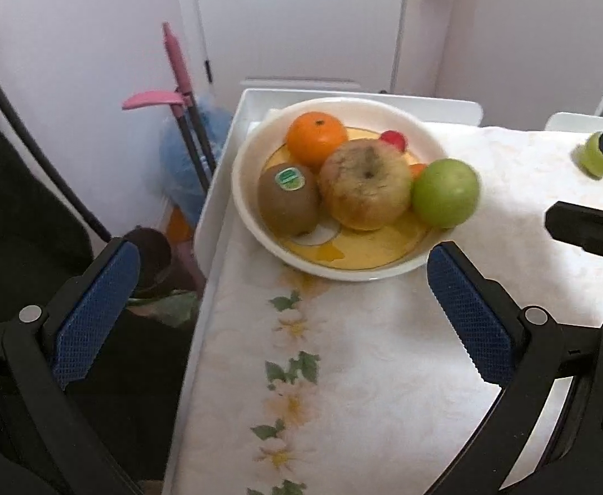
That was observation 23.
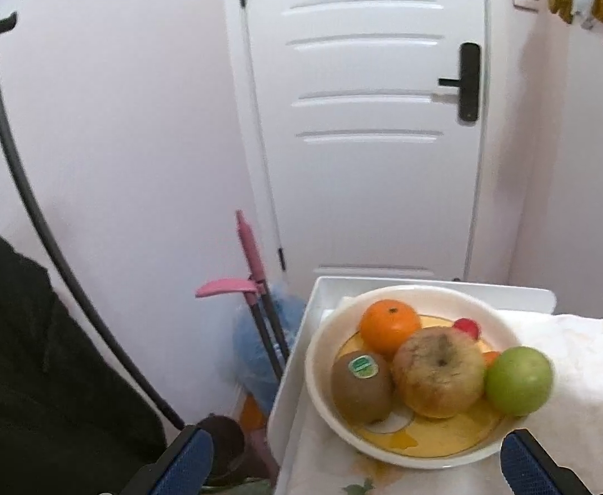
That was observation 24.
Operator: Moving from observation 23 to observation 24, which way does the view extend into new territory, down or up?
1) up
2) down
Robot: 1
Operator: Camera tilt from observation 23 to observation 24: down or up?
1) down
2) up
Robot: 2
